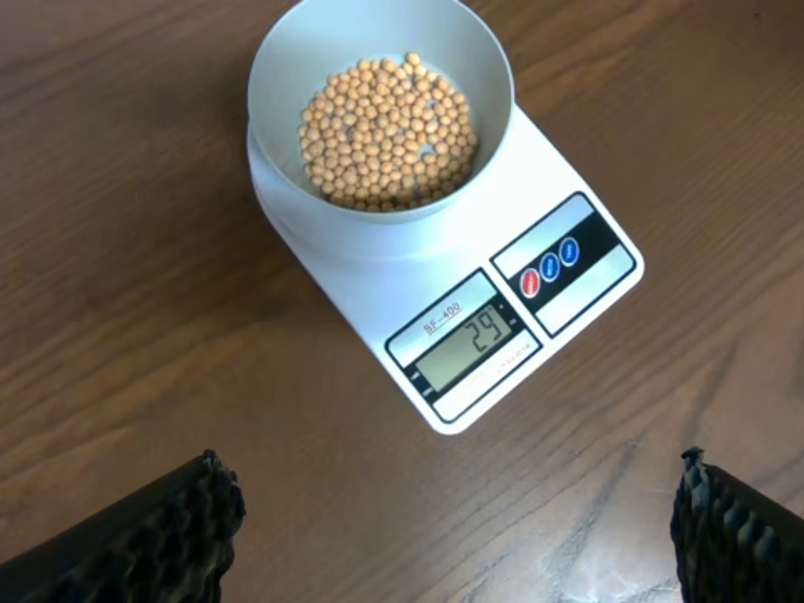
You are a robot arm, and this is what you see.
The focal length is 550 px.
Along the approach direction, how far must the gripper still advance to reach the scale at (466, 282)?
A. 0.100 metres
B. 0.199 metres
B
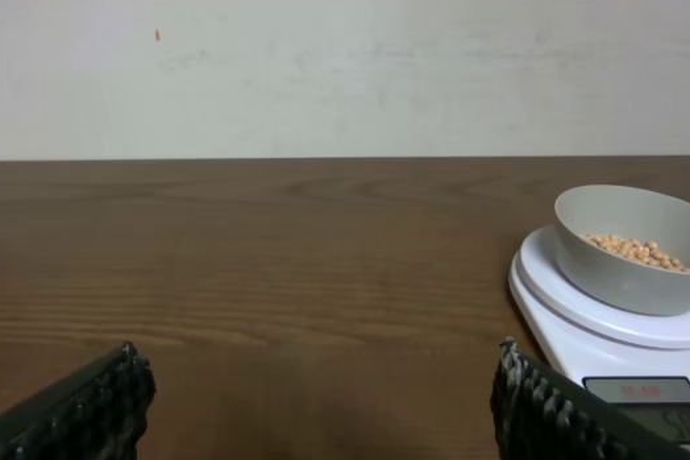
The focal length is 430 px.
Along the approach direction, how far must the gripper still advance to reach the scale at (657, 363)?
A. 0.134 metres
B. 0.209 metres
A
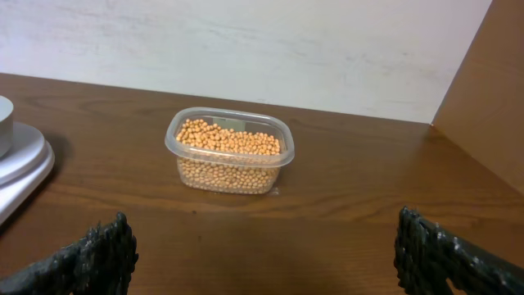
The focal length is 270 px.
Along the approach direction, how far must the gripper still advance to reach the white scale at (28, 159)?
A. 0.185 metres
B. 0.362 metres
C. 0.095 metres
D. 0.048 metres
A
